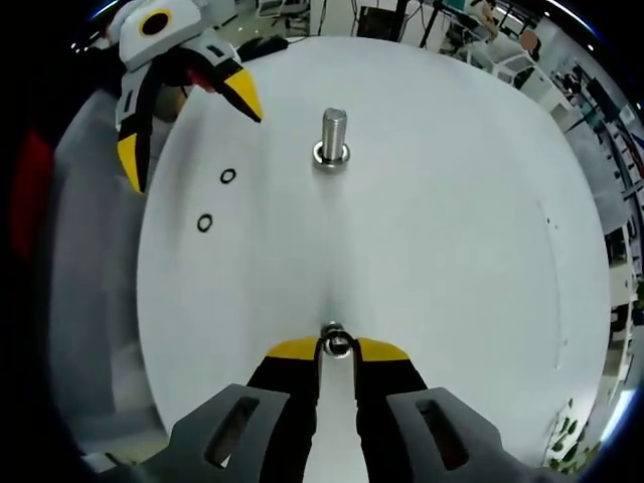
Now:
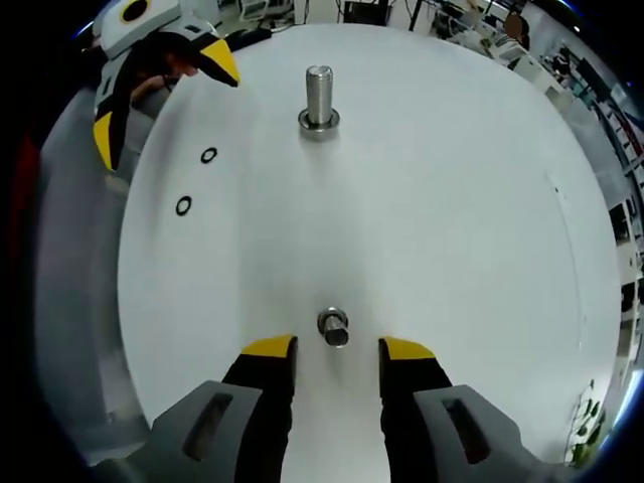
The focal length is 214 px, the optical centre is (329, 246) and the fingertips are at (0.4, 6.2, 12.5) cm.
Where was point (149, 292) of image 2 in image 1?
[169, 297]
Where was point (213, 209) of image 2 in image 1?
[231, 228]
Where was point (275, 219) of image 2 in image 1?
[288, 244]
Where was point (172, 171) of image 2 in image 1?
[192, 186]
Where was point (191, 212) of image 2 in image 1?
[211, 229]
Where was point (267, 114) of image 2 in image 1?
[282, 139]
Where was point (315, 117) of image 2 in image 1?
[328, 154]
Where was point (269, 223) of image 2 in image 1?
[283, 247]
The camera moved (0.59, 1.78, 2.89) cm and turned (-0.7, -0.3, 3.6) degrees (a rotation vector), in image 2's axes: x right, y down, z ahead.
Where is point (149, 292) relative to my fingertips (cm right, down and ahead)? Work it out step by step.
Same point in image 1: (169, 297)
Lens distortion: too large to triangulate
Estimated depth ≈ 13.4 cm
Right of the camera ≈ -15.8 cm
Down from the camera ≈ 4.0 cm
From the fingertips = (right, down, depth) − fingertips = (-15.8, 4.0, 13.4) − (0.4, 6.2, 12.5) = (-16.2, -2.2, 0.9) cm
Would the fingertips close on that exact spot? no
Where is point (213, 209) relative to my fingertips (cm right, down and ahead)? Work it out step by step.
Same point in image 1: (231, 228)
Lens distortion: too large to triangulate
Estimated depth ≈ 15.3 cm
Right of the camera ≈ -9.4 cm
Down from the camera ≈ -2.9 cm
From the fingertips = (right, down, depth) − fingertips = (-9.4, -2.9, 15.3) − (0.4, 6.2, 12.5) = (-9.8, -9.1, 2.8) cm
Would the fingertips close on that exact spot? no
